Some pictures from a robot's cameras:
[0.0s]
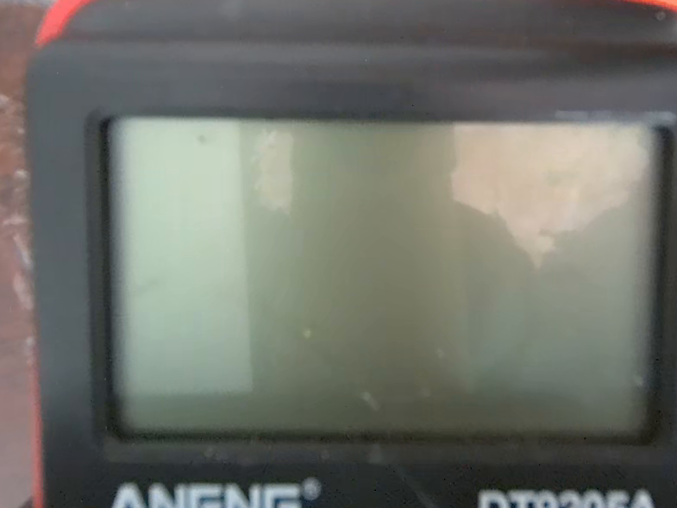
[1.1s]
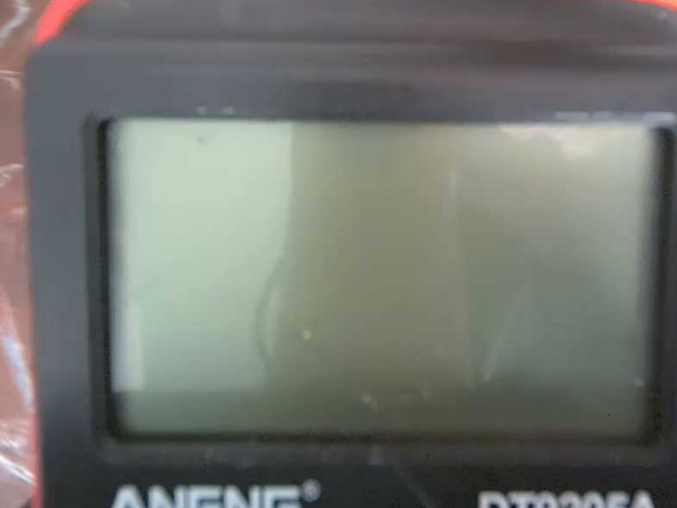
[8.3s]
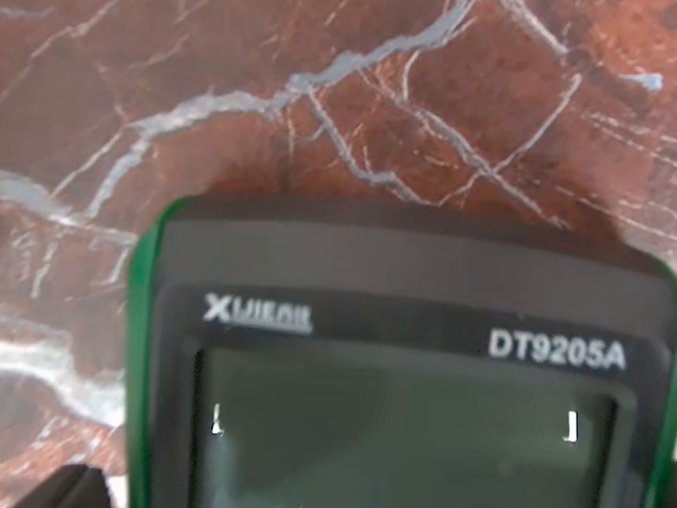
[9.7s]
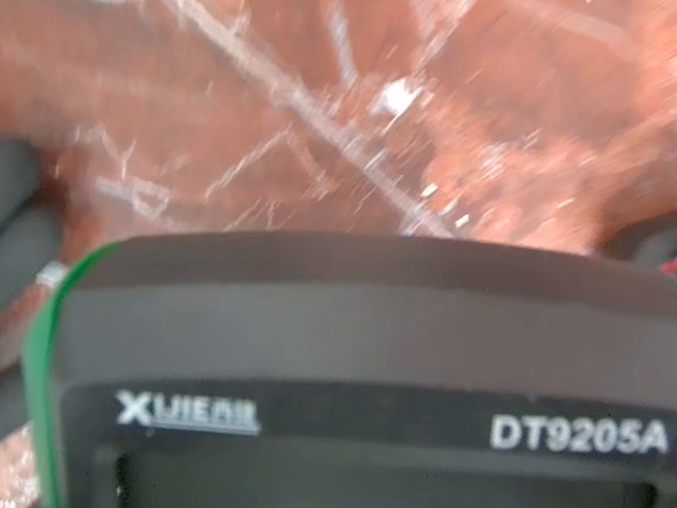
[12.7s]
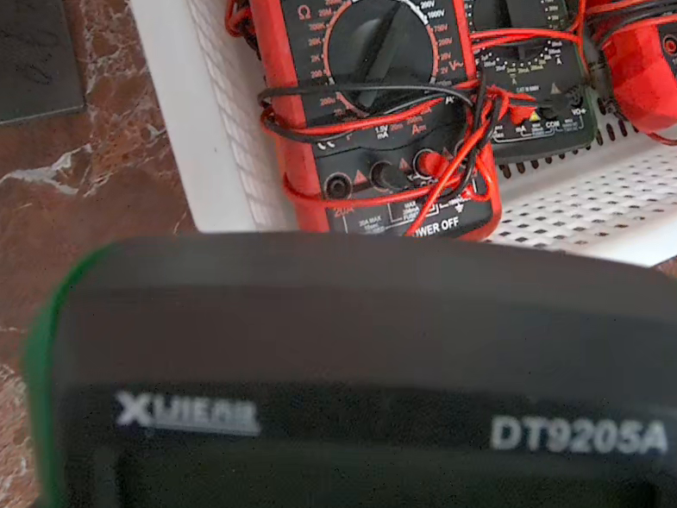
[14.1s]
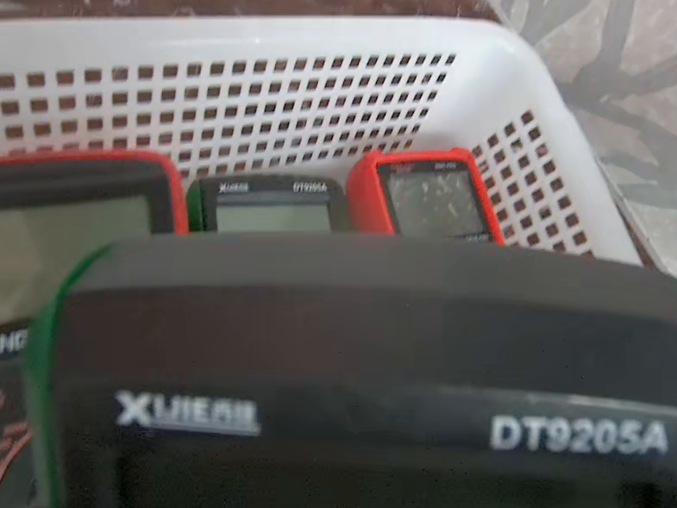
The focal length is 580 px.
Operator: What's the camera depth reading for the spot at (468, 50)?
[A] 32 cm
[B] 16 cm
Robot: [A] 32 cm
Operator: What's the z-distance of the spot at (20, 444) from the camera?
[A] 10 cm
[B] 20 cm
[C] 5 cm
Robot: [B] 20 cm
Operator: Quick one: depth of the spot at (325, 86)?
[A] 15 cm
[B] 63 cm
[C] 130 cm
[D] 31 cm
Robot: [D] 31 cm
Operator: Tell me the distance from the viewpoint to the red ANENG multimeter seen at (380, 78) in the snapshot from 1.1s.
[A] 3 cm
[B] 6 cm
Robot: [B] 6 cm
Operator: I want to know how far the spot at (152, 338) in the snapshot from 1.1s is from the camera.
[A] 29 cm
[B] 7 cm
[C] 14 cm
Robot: [B] 7 cm
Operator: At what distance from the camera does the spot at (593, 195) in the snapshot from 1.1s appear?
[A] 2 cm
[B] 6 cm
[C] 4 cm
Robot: [B] 6 cm
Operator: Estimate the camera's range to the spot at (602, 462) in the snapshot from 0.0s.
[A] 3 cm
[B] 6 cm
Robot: [B] 6 cm
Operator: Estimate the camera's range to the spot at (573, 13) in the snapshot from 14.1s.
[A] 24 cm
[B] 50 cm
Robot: [B] 50 cm
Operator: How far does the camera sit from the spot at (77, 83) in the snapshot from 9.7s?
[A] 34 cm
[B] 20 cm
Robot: [B] 20 cm
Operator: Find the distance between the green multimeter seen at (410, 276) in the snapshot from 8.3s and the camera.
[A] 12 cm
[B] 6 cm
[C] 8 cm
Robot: [C] 8 cm
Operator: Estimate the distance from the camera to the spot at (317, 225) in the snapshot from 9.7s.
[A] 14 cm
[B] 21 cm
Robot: [B] 21 cm
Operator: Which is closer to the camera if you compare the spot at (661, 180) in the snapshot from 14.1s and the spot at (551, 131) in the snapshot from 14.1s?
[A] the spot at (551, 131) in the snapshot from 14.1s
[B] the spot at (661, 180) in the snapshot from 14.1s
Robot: [A] the spot at (551, 131) in the snapshot from 14.1s
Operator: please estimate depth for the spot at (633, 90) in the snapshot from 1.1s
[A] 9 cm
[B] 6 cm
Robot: [B] 6 cm
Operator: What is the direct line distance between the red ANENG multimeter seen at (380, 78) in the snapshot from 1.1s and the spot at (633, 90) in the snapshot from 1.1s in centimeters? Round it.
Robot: 3 cm
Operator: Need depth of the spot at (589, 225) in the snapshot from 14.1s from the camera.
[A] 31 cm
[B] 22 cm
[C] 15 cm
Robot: [A] 31 cm
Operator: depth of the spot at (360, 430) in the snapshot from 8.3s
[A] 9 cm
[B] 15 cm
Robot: [A] 9 cm
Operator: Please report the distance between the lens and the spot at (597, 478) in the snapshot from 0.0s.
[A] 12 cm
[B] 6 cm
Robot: [B] 6 cm
